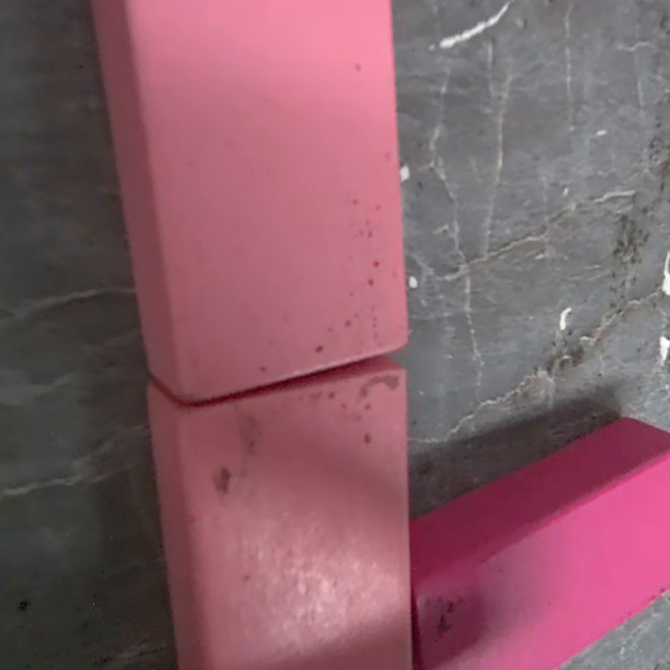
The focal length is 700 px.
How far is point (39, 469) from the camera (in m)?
0.080
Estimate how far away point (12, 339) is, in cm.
7.6
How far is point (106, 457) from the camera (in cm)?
8.4
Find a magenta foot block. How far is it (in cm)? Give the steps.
Position in the image: (540, 570)
Edges: (479, 488), (590, 645)
Span in pixels = sqrt((590 - 479)^2 + (645 - 488)^2) = 192 px
Actual span: about 3.3 cm
Depth = focal length * actual span / span in pixels = 700 * 3.3 / 192 = 12.0 cm
